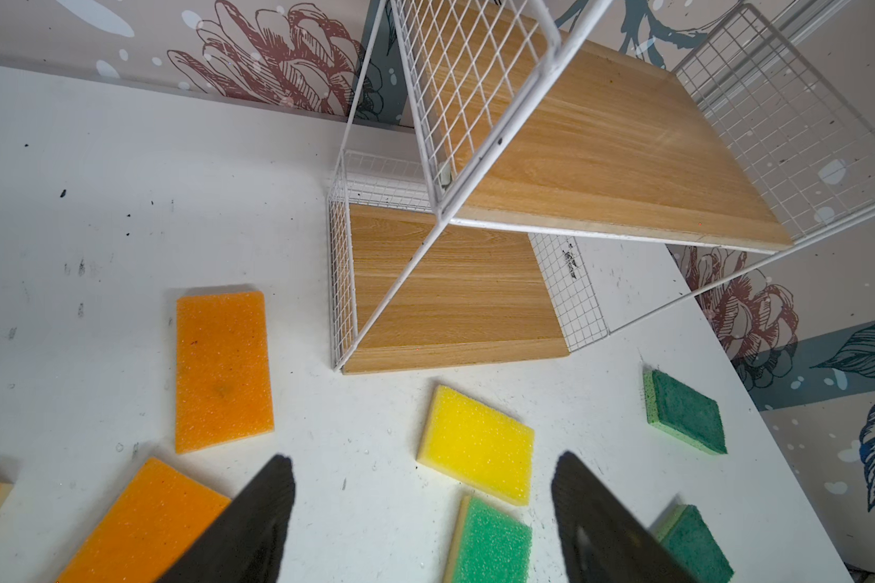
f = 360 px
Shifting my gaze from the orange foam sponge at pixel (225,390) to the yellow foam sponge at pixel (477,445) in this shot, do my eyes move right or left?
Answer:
right
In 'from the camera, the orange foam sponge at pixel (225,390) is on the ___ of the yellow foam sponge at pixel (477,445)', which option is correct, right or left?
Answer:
left
